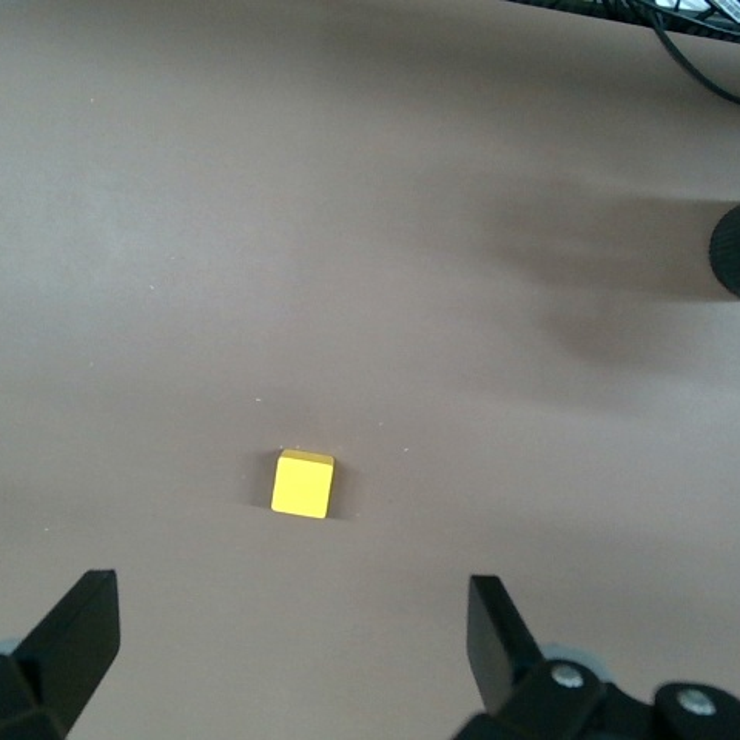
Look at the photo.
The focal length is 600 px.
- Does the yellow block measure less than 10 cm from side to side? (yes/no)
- Yes.
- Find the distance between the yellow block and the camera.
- Roughly 53.5 cm.
